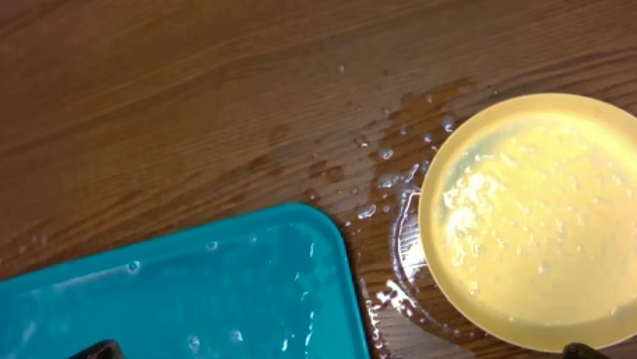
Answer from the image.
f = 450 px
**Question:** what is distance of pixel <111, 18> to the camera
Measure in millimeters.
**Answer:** about 513 millimeters

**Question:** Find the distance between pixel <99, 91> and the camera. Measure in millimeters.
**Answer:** about 495 millimeters

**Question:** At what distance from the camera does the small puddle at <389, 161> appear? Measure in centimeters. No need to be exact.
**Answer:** about 38 centimeters

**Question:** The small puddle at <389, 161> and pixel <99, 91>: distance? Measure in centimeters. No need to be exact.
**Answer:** about 32 centimeters

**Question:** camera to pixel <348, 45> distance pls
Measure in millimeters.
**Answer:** about 420 millimeters

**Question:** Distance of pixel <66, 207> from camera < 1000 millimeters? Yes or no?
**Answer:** yes

